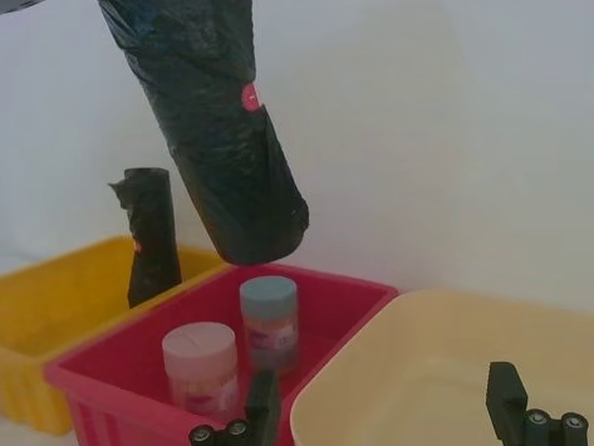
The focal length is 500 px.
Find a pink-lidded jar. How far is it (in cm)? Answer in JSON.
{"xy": [201, 364], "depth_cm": 32.6}
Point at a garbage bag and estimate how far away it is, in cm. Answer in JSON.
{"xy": [183, 38], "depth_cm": 16.9}
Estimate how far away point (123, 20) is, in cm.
16.7
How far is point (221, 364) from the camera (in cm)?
33.4
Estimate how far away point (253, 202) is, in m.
0.209
